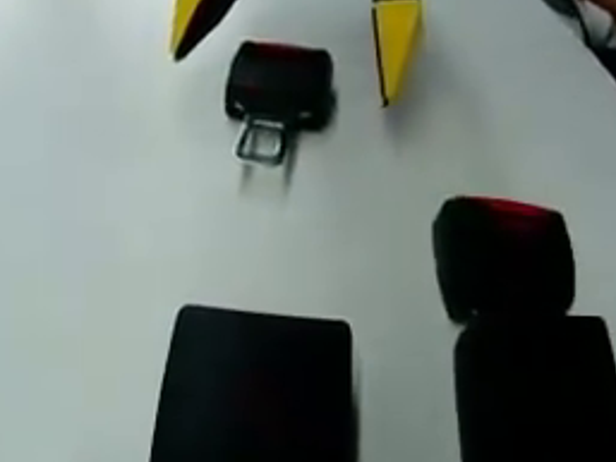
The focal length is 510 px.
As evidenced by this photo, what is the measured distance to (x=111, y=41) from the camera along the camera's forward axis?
29.5 cm

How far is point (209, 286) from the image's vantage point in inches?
6.94

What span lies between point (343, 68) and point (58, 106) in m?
0.17

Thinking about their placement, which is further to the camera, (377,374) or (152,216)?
(152,216)

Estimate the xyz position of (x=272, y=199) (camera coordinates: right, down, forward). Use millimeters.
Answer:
(-15, -13, 209)

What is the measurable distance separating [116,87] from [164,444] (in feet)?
0.69

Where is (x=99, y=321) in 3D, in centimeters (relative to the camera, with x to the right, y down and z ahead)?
(-7.0, 3.1, 16.0)

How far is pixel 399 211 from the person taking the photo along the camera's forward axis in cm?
21.3

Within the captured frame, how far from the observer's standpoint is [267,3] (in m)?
0.35

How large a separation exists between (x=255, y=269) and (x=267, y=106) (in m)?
0.09

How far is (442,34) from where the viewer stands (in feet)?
1.14

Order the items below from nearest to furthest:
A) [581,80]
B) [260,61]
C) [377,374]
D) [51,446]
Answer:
1. [51,446]
2. [377,374]
3. [260,61]
4. [581,80]

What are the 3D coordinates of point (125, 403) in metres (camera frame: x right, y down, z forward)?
(-0.055, 0.053, 0.142)

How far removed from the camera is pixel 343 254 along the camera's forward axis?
0.634ft

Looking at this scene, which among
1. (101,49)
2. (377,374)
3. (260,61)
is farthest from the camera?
(101,49)

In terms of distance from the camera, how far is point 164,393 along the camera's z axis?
0.12 m

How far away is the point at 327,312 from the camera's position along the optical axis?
0.574 feet

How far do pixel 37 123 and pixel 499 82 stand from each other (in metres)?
0.28

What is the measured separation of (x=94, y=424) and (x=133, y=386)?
1.8 centimetres

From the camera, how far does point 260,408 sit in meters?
0.12

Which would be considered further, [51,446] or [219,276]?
[219,276]

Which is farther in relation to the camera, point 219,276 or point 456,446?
point 219,276

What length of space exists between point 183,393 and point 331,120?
171 mm
